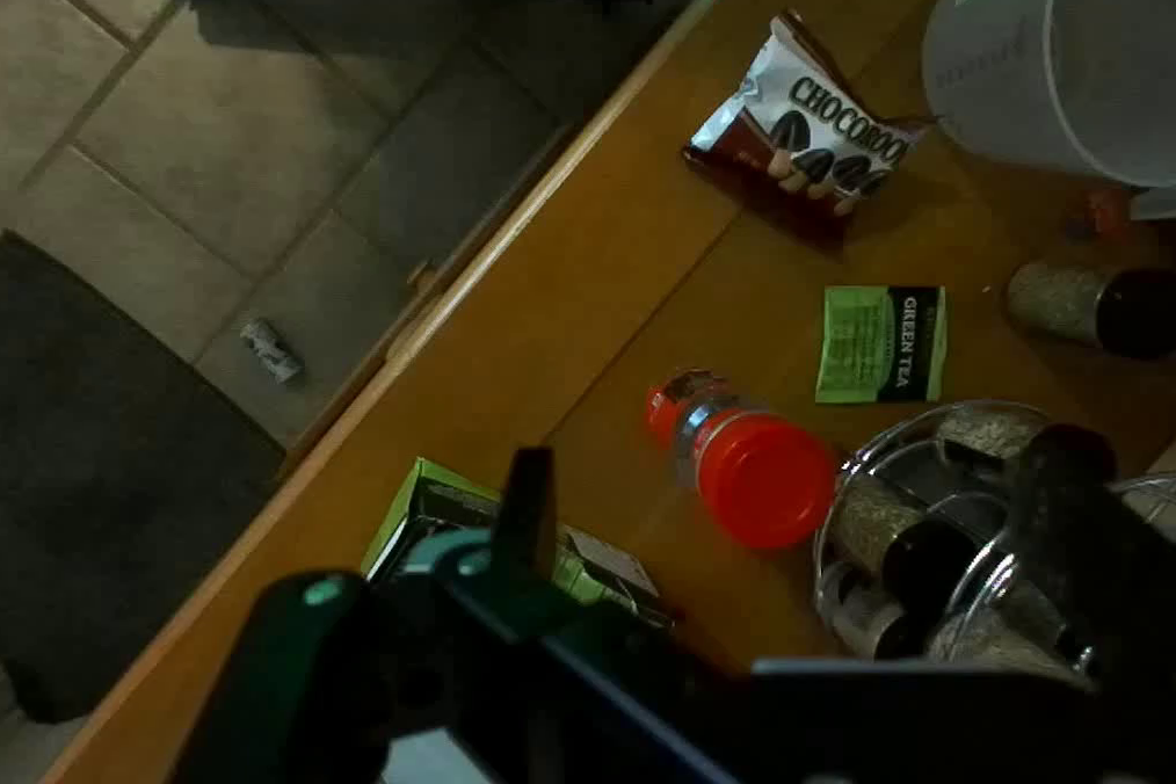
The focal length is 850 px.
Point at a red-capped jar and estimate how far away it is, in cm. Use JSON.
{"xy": [766, 484], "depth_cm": 34.1}
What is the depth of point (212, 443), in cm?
130.6
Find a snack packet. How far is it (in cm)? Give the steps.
Pixel: (818, 136)
Edges: (739, 87), (871, 192)
Span in pixels = √((871 - 739)² + (192 - 87)²) = 169 px
Physical span ≈ 8.6 cm
Distance from the camera = focal length · physical span / span in pixels = 850 · 8.6 / 169 = 43.3 cm
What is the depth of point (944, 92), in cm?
43.3
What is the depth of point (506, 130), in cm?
128.4
